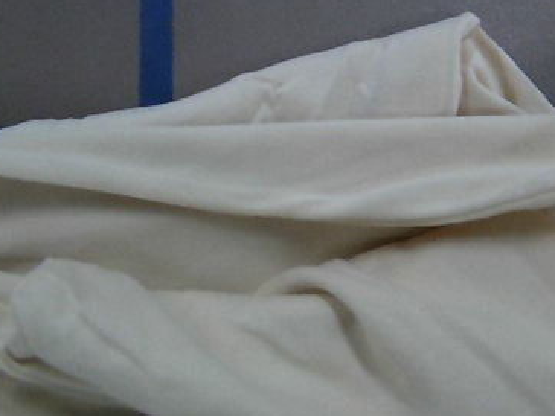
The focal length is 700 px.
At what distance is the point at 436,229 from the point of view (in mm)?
197

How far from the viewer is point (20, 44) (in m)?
0.21

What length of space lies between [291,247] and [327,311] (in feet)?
0.06

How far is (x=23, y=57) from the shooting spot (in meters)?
0.21

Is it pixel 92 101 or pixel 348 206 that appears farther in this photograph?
pixel 92 101

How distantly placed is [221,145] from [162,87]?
32 mm

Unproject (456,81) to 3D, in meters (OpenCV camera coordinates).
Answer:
(0.050, -0.036, 0.195)

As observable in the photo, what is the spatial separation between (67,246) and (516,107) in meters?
0.13

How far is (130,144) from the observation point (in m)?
0.19

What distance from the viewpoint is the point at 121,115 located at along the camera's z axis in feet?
0.63

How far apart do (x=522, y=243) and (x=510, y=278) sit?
0.01 metres

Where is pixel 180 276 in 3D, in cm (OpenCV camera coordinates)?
(-2.5, 1.8, 18.7)

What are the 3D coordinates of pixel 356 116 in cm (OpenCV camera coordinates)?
(2.2, -2.5, 19.3)

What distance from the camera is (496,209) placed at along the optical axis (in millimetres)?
188

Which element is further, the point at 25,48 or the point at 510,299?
the point at 25,48

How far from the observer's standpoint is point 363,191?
0.616 ft

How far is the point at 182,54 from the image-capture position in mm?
210

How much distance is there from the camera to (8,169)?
0.18 m

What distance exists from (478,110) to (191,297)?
0.307ft

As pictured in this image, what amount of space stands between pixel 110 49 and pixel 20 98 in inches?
1.16
